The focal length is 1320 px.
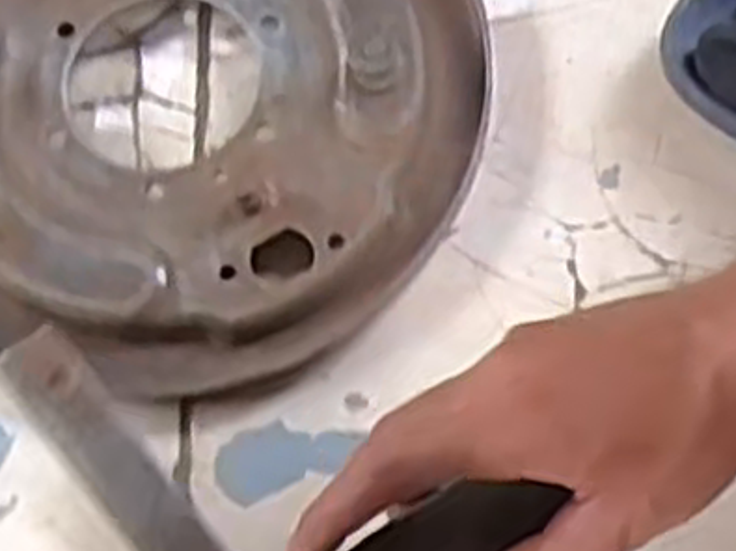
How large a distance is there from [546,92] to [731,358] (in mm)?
305

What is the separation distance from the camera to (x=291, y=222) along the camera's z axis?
61.6 centimetres

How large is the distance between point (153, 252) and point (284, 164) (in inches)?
2.80

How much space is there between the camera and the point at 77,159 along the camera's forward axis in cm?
63.8

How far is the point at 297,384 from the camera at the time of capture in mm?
602

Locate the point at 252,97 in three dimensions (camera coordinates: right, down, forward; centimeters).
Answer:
(-5.5, -8.5, 66.3)

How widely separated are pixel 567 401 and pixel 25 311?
0.332 metres

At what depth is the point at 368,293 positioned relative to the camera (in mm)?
608

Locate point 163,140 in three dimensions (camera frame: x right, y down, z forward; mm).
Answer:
(-97, -64, 659)

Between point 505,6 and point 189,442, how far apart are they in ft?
0.853

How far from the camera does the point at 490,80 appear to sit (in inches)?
25.16

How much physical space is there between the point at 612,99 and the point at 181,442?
0.843 feet

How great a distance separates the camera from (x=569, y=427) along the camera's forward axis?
1.201ft

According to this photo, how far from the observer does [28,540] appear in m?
0.593

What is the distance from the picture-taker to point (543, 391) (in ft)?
1.201

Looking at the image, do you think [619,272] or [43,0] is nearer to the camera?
[619,272]

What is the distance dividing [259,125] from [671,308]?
298 mm

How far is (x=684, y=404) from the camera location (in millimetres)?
362

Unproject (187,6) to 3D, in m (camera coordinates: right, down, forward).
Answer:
(-0.085, -0.129, 0.667)
